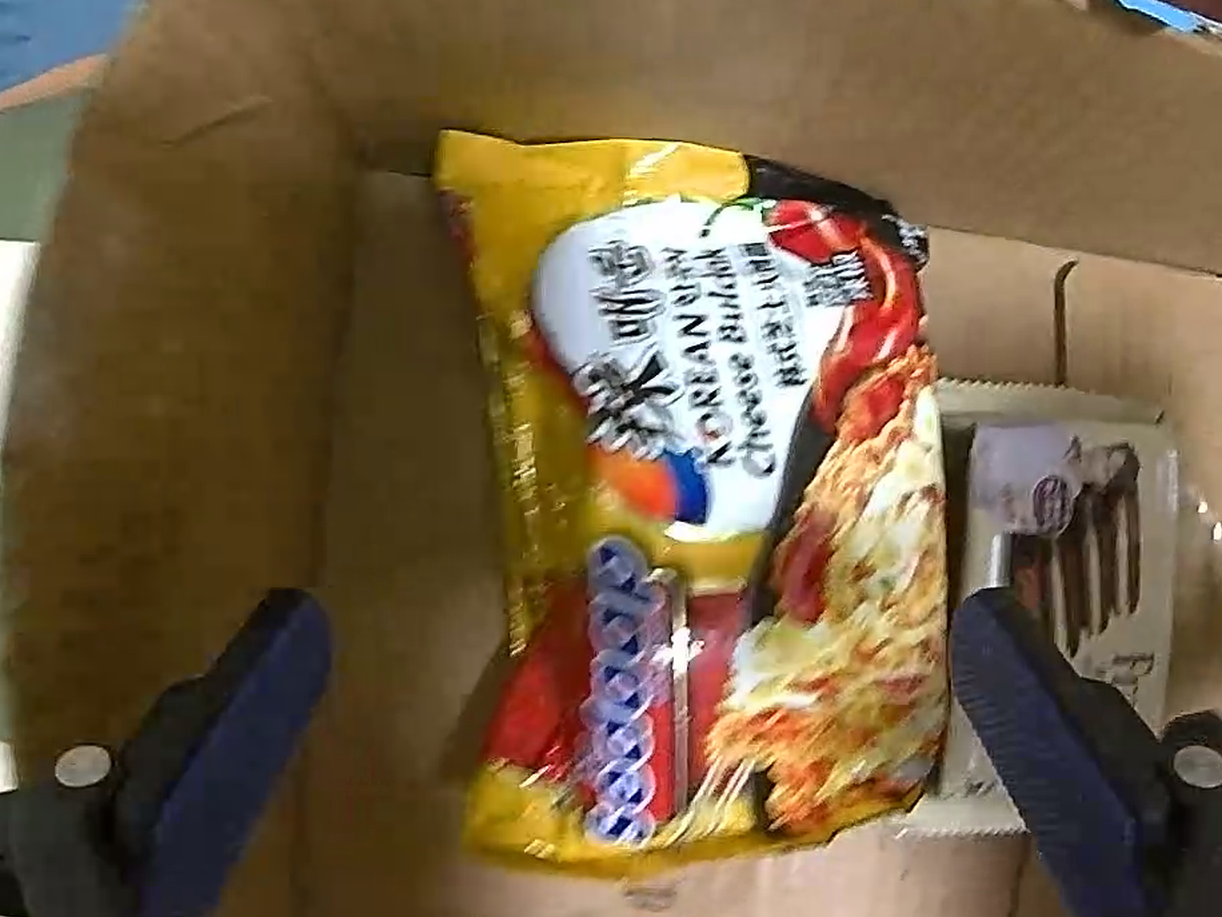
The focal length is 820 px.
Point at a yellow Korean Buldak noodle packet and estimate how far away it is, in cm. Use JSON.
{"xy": [715, 434], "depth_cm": 15.8}
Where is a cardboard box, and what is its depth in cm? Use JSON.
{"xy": [248, 379], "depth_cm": 15.0}
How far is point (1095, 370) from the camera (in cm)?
20.7
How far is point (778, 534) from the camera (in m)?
0.153
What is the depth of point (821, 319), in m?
0.173
